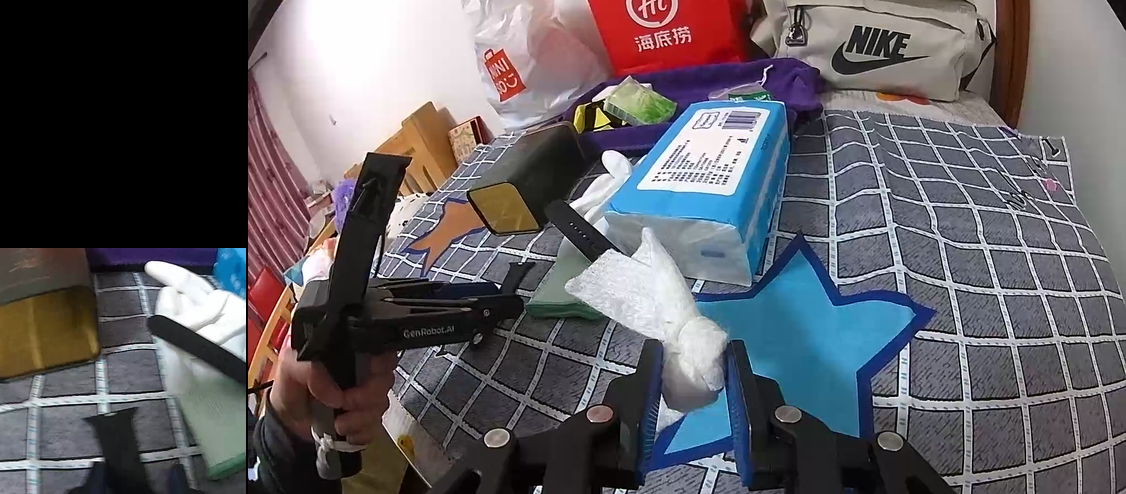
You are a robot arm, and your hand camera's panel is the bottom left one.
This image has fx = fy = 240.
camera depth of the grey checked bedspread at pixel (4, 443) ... 5 in
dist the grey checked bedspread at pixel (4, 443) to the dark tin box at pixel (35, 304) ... 3 in
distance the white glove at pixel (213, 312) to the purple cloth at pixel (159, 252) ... 4 in
